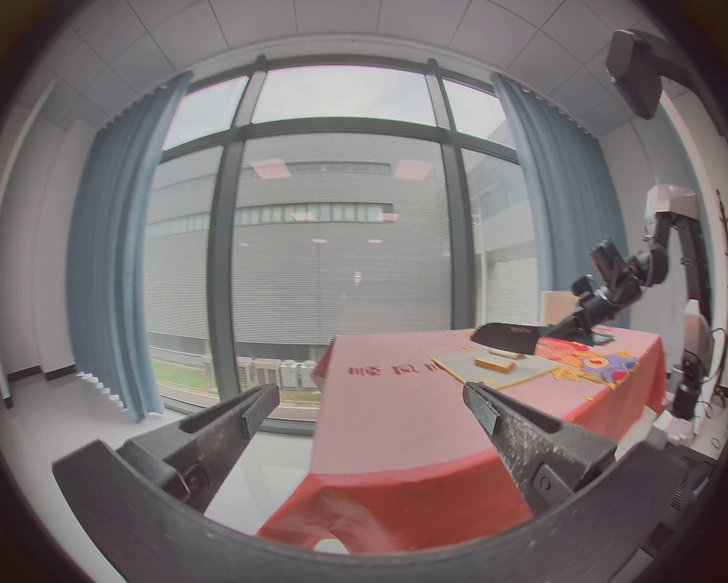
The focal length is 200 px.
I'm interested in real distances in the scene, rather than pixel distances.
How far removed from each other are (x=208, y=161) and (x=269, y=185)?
54.4 cm

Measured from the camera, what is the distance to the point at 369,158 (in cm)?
112.8

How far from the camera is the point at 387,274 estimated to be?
116.2 centimetres

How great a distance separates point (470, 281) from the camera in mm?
1038

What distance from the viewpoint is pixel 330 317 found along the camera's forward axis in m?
1.14

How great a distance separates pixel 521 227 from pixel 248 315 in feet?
6.56

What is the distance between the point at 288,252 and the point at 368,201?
563 millimetres

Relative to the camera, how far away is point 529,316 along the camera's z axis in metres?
1.24

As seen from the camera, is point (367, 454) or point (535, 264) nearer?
point (367, 454)

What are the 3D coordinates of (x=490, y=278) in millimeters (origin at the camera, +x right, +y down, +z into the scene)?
(870, -77, 1200)

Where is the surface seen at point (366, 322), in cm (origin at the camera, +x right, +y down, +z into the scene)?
(2.2, 18.8, 116.1)

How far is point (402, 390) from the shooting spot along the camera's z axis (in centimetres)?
30.5

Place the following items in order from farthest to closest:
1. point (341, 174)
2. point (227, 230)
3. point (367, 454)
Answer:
point (341, 174) → point (227, 230) → point (367, 454)

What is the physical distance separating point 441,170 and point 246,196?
1.29m

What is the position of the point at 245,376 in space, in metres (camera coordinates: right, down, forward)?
(-0.757, 0.559, 1.108)

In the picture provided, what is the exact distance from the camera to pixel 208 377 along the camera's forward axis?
3.463ft

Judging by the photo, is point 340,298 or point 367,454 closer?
point 367,454

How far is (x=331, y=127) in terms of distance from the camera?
42.18 inches

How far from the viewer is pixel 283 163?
108.3cm

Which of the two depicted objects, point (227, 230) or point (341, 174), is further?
point (341, 174)

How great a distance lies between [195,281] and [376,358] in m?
1.26

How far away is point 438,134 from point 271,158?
115.8 cm

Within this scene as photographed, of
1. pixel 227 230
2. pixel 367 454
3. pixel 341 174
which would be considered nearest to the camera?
pixel 367 454
